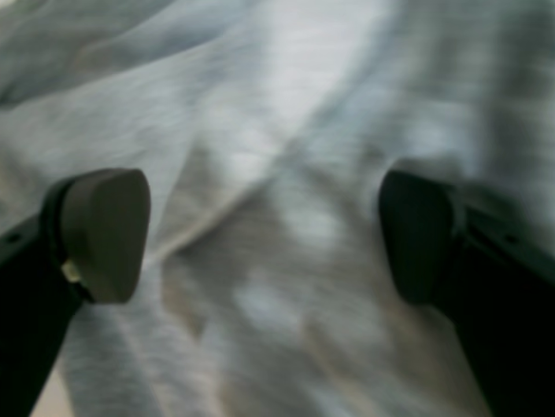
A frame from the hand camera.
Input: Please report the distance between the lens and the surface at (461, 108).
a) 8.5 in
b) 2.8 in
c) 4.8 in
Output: c)
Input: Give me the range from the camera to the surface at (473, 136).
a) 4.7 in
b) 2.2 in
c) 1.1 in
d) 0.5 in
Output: a)
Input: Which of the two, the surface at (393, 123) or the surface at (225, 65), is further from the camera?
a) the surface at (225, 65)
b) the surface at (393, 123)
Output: a)
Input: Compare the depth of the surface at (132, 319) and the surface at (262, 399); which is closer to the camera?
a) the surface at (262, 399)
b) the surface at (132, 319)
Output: a)
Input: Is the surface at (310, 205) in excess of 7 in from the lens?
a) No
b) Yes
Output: a)
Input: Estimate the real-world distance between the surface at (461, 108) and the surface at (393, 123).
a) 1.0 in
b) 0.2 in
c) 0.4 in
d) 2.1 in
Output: a)
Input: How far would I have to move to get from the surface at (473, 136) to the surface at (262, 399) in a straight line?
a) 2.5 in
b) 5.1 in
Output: b)
